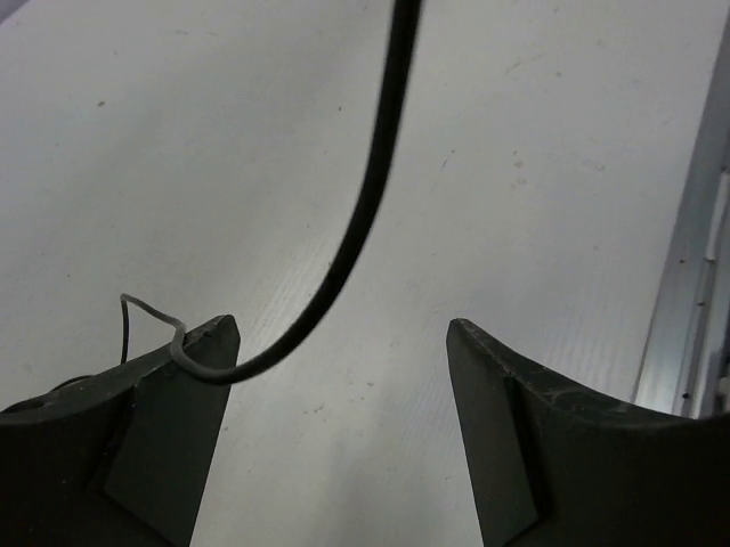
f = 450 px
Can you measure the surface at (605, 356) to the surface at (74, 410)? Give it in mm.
265 mm.
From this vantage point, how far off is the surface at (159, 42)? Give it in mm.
463 mm.
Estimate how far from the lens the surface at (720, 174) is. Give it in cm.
30.5 cm.
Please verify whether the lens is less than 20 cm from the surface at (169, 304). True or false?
False.
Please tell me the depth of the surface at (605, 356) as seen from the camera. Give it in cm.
25.6 cm.
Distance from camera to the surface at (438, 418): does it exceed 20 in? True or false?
False.
